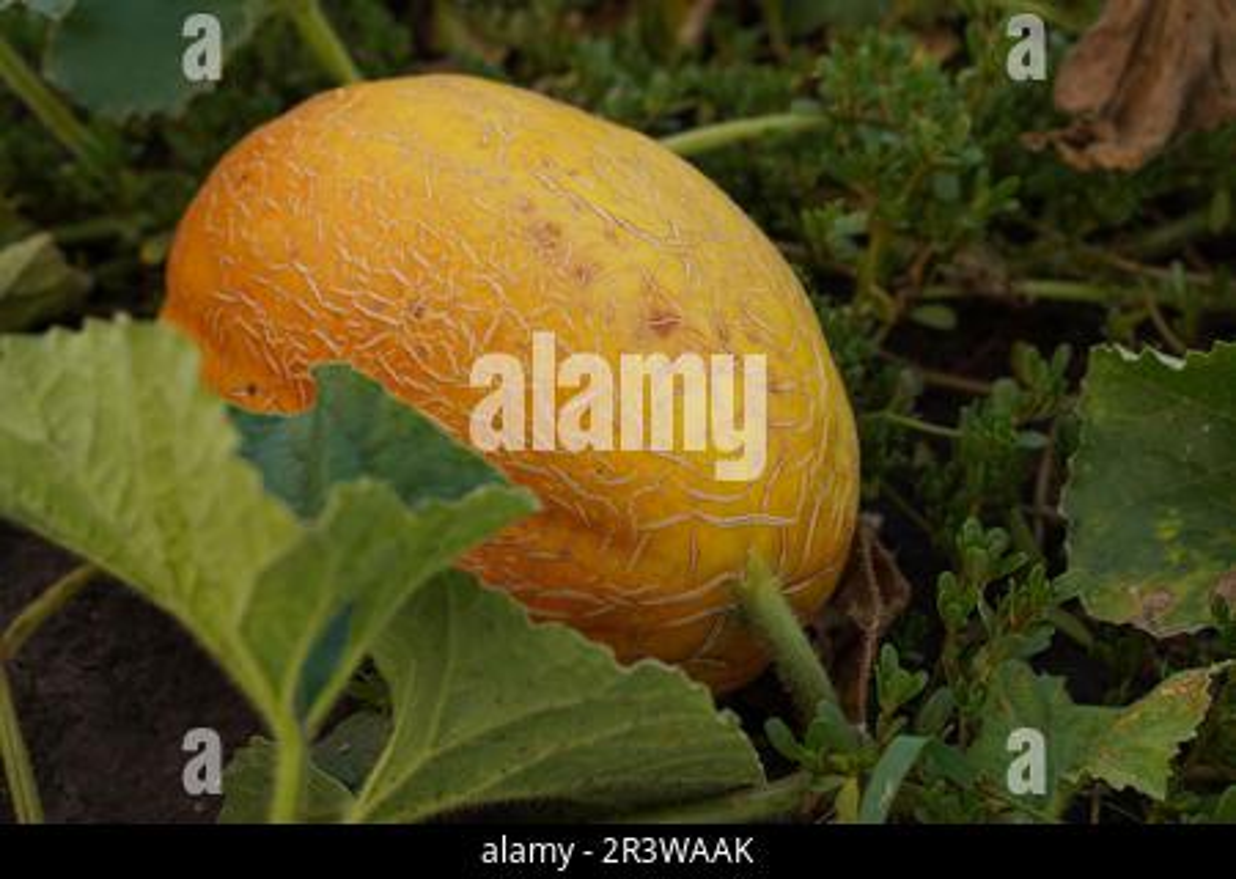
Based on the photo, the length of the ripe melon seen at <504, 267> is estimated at 8 inches.
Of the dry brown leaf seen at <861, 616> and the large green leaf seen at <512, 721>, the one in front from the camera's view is the large green leaf.
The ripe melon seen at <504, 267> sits 38 inches from the camera.
